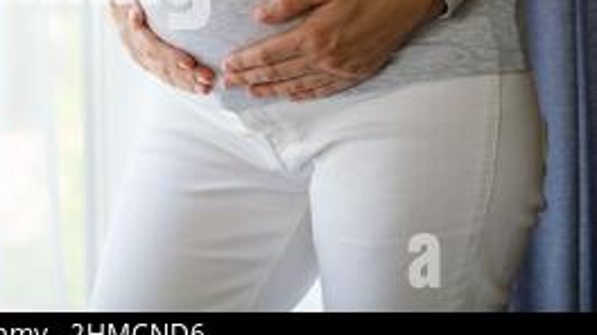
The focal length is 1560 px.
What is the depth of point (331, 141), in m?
1.309
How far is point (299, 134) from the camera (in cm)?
133.0
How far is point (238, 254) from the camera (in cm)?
141.7
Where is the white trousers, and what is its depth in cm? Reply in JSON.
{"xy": [331, 200], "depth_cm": 131.3}
